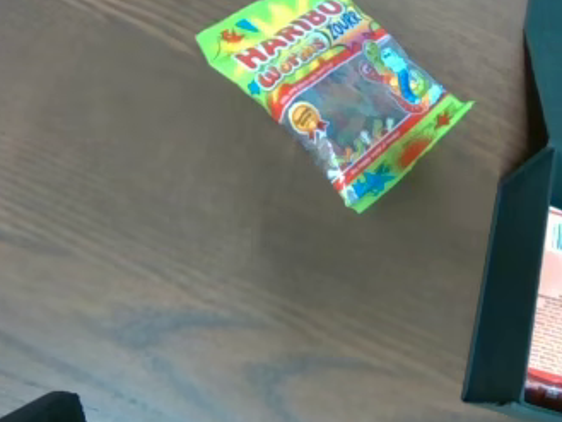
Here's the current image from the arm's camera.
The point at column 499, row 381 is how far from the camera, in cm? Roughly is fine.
35
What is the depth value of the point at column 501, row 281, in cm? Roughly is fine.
39
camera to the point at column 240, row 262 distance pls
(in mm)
410
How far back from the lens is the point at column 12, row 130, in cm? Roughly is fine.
43
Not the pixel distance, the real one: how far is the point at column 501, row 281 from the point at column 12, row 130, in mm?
374
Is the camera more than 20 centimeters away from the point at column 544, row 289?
yep
